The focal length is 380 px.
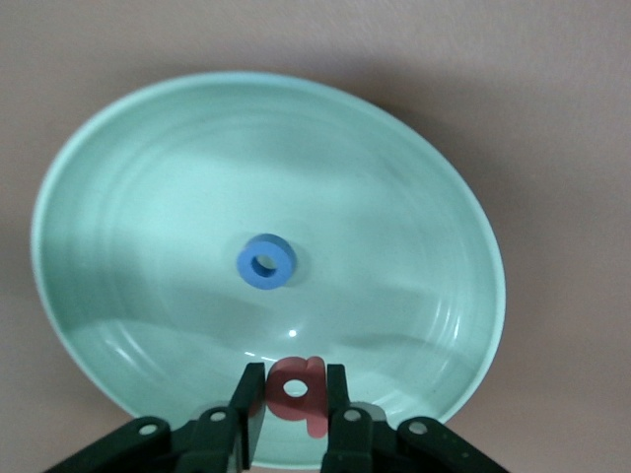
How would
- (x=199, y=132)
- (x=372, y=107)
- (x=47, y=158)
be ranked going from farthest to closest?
1. (x=47, y=158)
2. (x=199, y=132)
3. (x=372, y=107)

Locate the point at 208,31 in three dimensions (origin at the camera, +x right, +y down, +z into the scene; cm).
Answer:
(-4.0, -7.6, 13.8)

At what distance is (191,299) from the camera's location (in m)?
0.182

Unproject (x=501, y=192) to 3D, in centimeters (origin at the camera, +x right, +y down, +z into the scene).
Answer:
(7.5, -2.0, 15.6)

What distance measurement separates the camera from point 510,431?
21.7 cm

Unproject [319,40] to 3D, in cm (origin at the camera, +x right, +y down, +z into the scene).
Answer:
(0.0, -7.2, 13.6)

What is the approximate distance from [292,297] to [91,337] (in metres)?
0.098

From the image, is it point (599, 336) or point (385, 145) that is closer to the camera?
point (385, 145)

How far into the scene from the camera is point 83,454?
0.098 meters

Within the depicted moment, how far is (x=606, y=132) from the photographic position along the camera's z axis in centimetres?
14.3

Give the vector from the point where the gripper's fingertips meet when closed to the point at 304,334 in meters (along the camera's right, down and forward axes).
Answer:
(0.003, -0.016, 0.023)

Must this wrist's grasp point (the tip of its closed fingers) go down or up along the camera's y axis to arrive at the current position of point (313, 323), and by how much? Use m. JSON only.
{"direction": "up", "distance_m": 0.022}

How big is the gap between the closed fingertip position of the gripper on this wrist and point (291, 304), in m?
0.036

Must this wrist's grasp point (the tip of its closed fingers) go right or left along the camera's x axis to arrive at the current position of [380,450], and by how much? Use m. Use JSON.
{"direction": "right", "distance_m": 0.028}

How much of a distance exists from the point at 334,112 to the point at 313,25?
1.34 inches

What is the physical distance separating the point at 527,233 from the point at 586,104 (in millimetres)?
53

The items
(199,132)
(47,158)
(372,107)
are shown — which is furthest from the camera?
(47,158)

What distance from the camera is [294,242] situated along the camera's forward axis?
16.6cm

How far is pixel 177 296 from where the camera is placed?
182 mm

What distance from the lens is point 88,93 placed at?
0.151 metres

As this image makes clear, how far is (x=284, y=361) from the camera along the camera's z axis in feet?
0.510

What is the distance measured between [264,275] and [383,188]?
6.4 centimetres

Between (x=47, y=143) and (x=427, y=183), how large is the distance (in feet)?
0.519

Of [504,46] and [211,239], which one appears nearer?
[504,46]

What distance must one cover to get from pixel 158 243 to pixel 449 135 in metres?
0.131

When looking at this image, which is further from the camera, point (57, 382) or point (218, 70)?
point (57, 382)

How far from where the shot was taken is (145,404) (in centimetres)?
19.8
